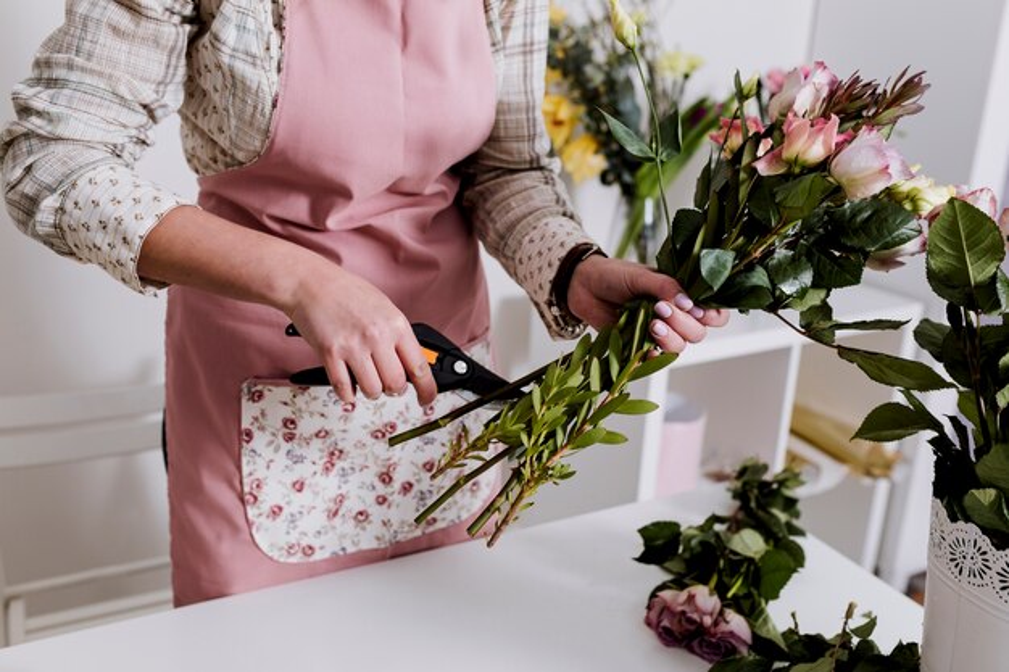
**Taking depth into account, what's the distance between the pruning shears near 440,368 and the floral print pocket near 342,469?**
My estimate is 0.7 feet.

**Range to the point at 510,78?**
Looks like 4.4 feet.

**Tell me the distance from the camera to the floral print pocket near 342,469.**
4.3 feet, roughly.

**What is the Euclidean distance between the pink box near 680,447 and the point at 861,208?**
Looks like 3.2 feet.

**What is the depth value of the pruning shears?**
Looks like 3.8 feet.

